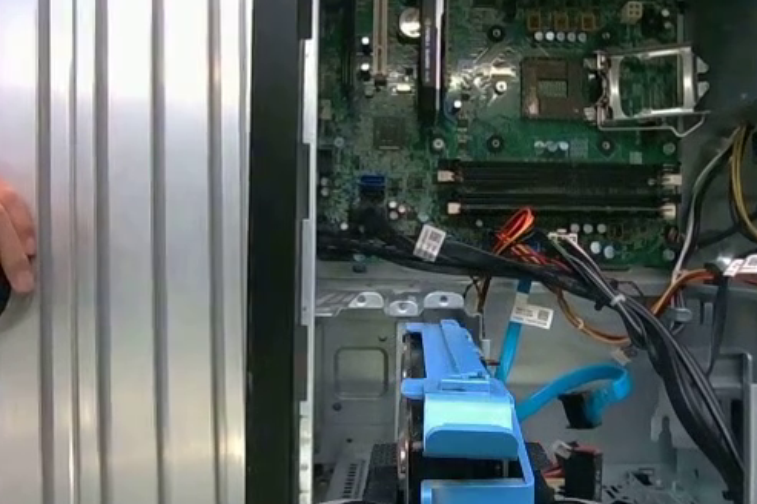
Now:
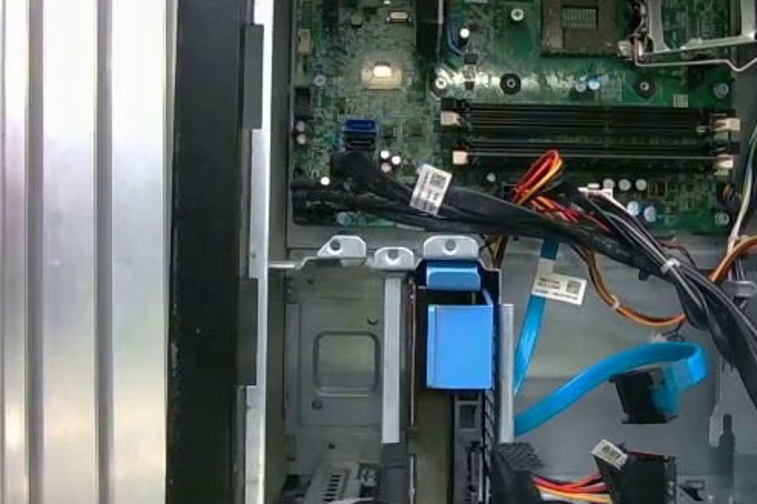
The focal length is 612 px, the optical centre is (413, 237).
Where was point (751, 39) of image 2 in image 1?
[691, 111]
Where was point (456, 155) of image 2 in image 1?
[451, 207]
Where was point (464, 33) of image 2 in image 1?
[457, 103]
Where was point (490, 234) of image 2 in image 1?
[477, 275]
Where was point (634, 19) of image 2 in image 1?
[598, 90]
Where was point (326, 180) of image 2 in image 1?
[345, 225]
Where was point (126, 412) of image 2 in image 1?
[179, 413]
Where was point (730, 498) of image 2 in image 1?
[673, 482]
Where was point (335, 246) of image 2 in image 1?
[361, 300]
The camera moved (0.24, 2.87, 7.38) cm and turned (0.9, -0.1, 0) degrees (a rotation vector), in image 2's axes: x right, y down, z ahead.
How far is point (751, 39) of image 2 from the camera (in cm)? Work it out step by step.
In image 1: (691, 111)
Lens distortion: small
With the camera's turn undone = (691, 111) rotated by (-0.9, 0.1, 0) degrees = (691, 121)
Disparity in y = 121 - 39 = 82 px
Pixels from centre = 121 - 237 = -116 px
Depth = (focal length * move down - pixels from centre * move ahead) / disparity = (612 * 2.87 - (-116) * 7.38) / 82 = (1756.44 - (-856.08)) / 82 = 2612.52 / 82 = 31.9 cm
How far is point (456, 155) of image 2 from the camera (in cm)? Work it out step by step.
In image 1: (451, 207)
Lens distortion: small
With the camera's turn undone = (451, 207) rotated by (-0.9, 0.1, 0) degrees = (452, 217)
Disparity in y = 217 - 155 = 62 px
Pixels from centre = 217 - 237 = -20 px
Depth = (focal length * move down - pixels from centre * move ahead) / disparity = (612 * 2.87 - (-20) * 7.38) / 62 = (1756.44 - (-147.6)) / 62 = 1904.04 / 62 = 30.7 cm
